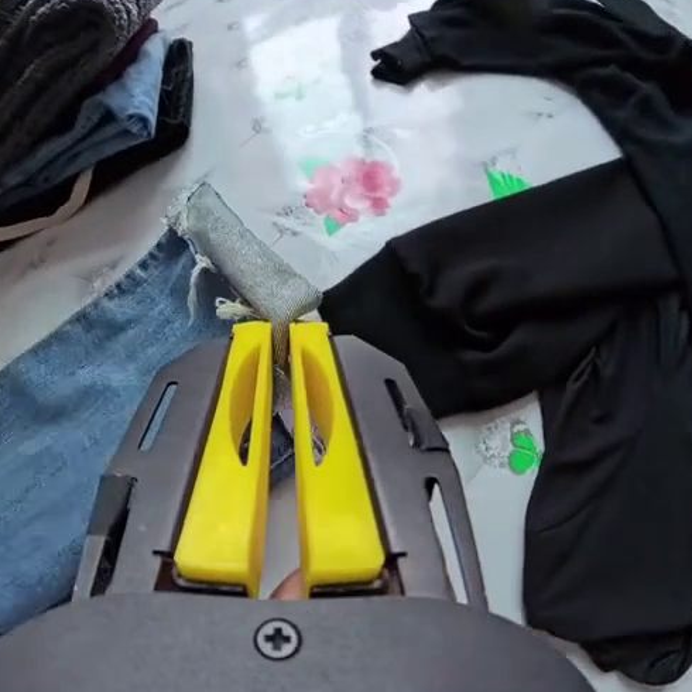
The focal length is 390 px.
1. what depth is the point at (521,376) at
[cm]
30.0 centimeters.
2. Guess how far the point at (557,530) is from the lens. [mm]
261 millimeters.
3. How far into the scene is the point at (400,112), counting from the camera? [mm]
434 millimeters.
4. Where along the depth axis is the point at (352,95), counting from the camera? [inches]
17.7 inches.
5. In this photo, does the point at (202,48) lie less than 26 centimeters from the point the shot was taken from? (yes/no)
No.
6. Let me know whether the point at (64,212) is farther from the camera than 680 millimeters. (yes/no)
No.
